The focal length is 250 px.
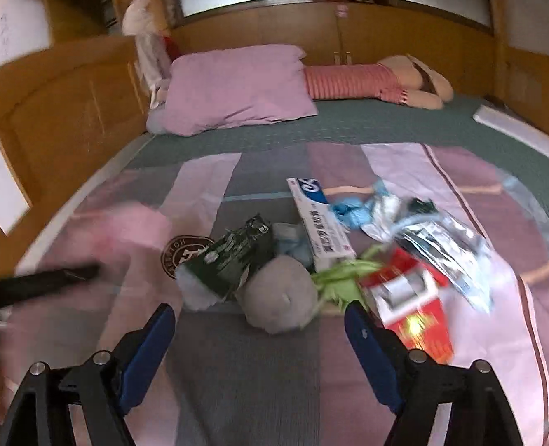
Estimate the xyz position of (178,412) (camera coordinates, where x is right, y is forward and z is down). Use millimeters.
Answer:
(-86, 172, 172)

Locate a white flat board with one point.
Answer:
(524, 135)

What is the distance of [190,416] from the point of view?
0.169 m

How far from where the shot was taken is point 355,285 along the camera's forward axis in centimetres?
22.5

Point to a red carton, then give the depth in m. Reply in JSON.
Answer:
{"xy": [413, 300], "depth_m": 0.176}

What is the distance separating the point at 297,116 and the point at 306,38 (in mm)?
681

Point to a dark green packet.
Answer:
(230, 254)

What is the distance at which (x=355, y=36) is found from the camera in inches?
38.49

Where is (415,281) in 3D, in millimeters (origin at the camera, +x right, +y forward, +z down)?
(117, 182, 46)

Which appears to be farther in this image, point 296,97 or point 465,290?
point 296,97

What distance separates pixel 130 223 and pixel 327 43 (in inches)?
50.80

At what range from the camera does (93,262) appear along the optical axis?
0.176m

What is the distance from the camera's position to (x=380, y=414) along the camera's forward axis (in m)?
0.154

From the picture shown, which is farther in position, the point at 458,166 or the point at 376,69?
the point at 376,69

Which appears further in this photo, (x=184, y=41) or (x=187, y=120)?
(x=184, y=41)

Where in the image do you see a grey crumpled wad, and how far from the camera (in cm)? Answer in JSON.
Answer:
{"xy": [279, 296], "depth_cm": 20.2}

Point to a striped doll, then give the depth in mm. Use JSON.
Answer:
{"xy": [371, 80], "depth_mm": 826}

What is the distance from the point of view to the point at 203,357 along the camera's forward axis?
21.8cm

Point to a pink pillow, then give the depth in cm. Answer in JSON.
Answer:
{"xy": [240, 88], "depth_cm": 73.4}

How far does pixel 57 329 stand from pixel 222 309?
0.265m

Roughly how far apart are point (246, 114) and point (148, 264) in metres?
0.554

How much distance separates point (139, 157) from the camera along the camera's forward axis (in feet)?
2.302

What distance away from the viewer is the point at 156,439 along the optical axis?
148 millimetres
